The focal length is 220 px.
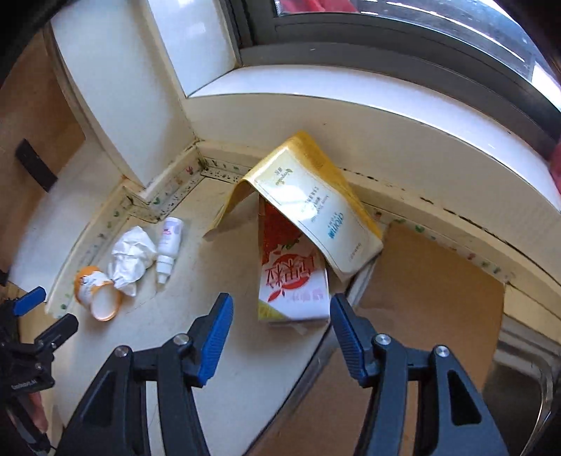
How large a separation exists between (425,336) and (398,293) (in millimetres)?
49

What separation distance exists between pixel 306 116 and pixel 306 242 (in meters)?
0.12

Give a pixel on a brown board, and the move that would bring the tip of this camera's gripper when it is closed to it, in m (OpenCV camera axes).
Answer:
(403, 316), offset (0.103, 0.028, 0.023)

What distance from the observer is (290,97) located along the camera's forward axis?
162mm

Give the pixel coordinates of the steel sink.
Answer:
(526, 396)

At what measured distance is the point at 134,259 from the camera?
19.3 cm

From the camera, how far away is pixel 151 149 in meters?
0.22

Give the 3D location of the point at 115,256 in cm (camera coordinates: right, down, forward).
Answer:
(-18.8, 1.8, 19.1)

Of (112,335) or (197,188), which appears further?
(197,188)

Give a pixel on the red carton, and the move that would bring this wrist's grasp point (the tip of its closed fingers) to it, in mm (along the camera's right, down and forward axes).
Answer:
[293,277], offset (8, -9, 26)

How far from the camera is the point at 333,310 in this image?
10.4cm

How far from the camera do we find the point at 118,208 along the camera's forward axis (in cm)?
27.1

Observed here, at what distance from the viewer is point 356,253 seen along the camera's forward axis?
0.17 m

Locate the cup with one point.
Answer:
[96, 293]

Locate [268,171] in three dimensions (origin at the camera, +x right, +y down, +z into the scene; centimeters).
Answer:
(-0.9, -4.7, 14.0)

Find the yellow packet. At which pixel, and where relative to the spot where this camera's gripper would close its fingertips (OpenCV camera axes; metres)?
[316,207], offset (0.024, -0.060, 0.020)

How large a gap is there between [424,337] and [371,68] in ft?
0.94

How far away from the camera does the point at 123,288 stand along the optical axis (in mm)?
182

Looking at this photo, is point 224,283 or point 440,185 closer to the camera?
point 440,185

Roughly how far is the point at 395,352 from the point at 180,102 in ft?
1.07

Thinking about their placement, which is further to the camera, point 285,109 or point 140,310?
point 140,310

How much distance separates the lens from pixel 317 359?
0.15 m
